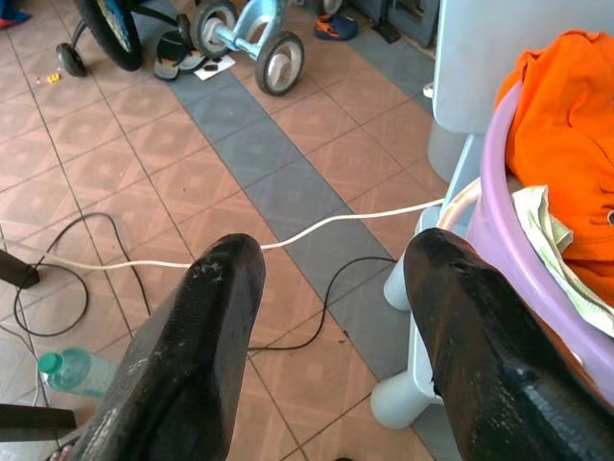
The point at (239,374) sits 8 cm from the camera.
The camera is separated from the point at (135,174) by 109 cm.
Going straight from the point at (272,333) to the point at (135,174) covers 60 cm.
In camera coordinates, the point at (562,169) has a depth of 25 cm.
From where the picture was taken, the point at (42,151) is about 114 cm away.
